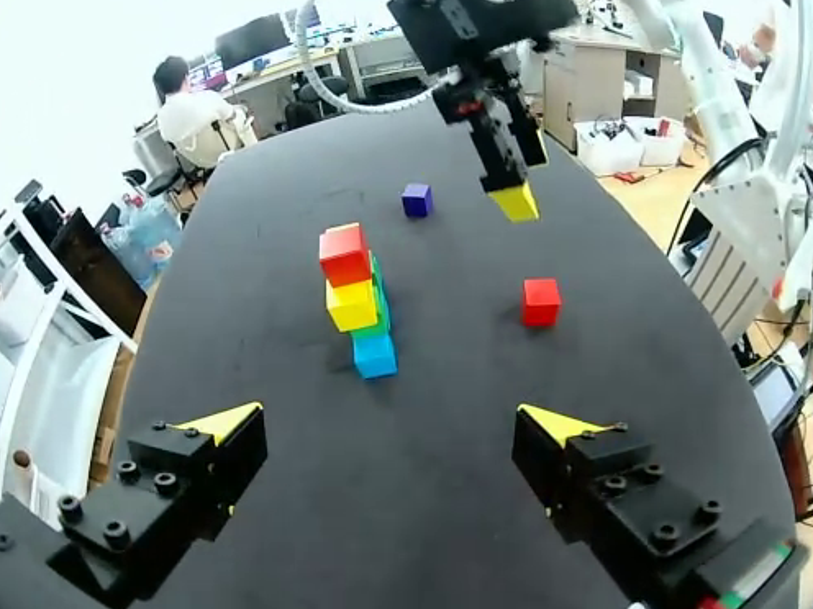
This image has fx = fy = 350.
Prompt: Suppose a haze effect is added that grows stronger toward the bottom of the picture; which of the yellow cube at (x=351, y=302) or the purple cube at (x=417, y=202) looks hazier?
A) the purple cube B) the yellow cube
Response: B) the yellow cube

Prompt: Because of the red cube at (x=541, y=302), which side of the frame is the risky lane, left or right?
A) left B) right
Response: B) right

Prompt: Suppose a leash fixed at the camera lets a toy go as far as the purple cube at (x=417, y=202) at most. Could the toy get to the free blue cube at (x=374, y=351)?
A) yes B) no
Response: A) yes

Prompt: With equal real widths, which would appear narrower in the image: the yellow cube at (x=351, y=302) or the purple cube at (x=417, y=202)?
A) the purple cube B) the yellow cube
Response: A) the purple cube

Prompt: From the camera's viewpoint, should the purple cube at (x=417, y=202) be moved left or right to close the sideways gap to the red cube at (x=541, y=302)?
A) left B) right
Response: B) right

